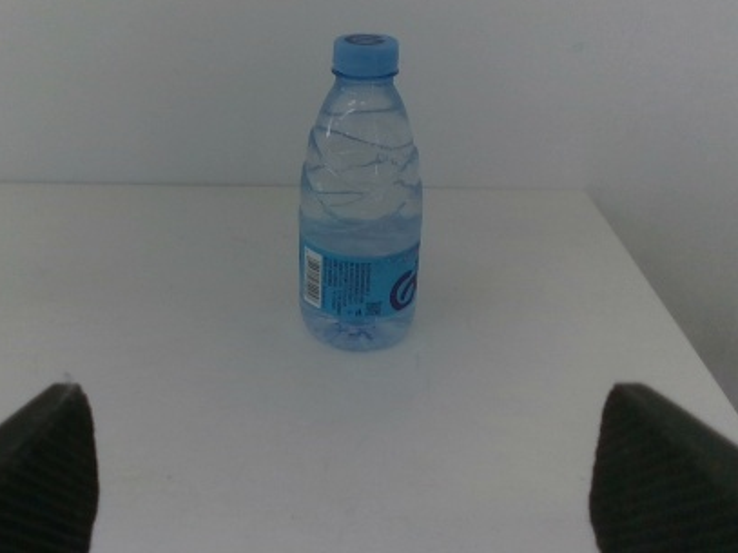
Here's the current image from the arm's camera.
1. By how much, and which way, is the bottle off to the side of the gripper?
2.1 centimeters to the right
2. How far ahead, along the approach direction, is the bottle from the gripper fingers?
28.7 centimeters
